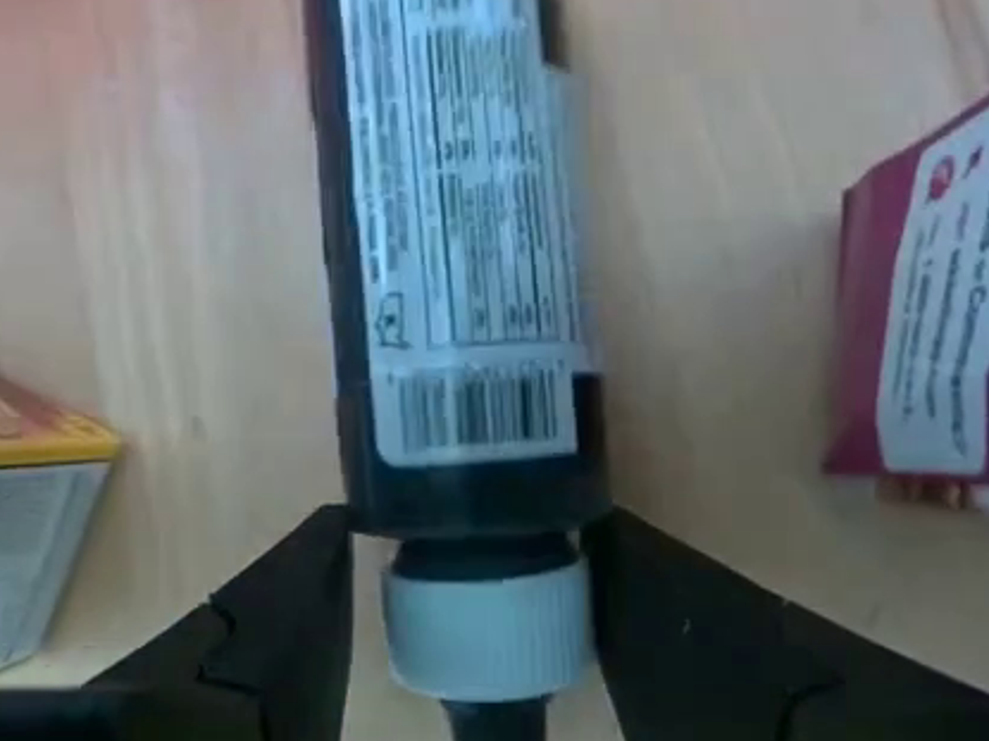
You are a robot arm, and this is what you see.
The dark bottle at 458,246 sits 0.042 m from the gripper's fingertips.
